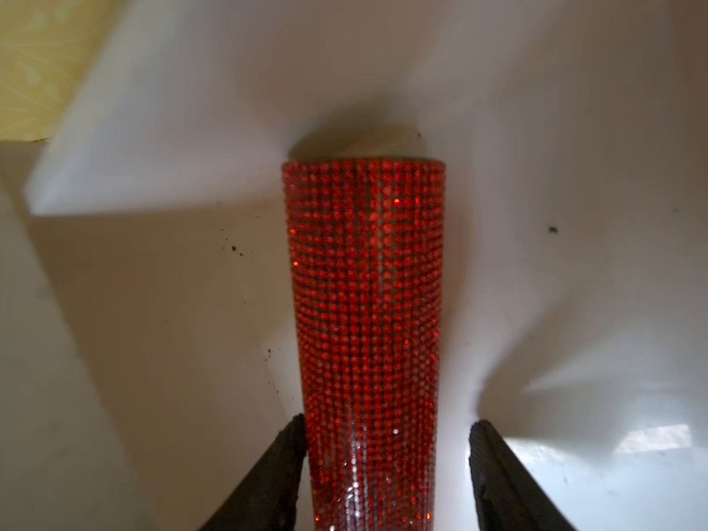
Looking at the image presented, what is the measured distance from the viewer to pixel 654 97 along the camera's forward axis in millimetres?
63

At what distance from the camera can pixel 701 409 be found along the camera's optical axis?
71 mm

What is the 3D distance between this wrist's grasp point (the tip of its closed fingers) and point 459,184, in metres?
0.079

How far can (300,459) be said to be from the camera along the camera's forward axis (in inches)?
3.78

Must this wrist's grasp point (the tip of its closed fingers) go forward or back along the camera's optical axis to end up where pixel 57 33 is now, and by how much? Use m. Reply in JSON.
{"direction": "forward", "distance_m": 0.230}

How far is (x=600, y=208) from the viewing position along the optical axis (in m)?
0.075

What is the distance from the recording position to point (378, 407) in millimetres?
83

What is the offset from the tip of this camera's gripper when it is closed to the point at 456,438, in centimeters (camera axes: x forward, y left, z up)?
(1.9, -3.1, -1.2)

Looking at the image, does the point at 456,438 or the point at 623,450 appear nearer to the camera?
the point at 623,450

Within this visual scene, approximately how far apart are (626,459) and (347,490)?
0.281 feet

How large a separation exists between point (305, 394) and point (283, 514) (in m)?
0.027

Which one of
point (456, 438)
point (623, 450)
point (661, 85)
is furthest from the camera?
point (456, 438)

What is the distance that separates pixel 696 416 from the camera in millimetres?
71

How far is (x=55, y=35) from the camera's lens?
1.068 feet

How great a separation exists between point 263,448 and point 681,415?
0.448 feet

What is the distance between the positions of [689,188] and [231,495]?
0.125 metres

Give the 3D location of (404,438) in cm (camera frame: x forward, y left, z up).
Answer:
(8.6, -1.5, -4.7)

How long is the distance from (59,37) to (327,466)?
455 millimetres

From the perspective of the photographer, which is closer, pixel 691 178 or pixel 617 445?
pixel 691 178

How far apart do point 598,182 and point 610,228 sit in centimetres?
1.2

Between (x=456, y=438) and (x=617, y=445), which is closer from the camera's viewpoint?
(x=617, y=445)

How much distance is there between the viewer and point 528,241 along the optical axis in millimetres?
87

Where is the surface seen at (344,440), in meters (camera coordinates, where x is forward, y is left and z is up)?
(0.086, 0.002, -0.047)

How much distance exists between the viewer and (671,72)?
0.060 m

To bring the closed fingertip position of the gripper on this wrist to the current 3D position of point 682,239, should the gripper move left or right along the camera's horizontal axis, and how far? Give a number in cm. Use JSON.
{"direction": "right", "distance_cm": 7.1}

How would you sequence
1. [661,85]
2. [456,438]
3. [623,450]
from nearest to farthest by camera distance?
[661,85], [623,450], [456,438]

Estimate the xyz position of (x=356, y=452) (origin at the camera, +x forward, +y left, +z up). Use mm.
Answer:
(85, -1, -50)
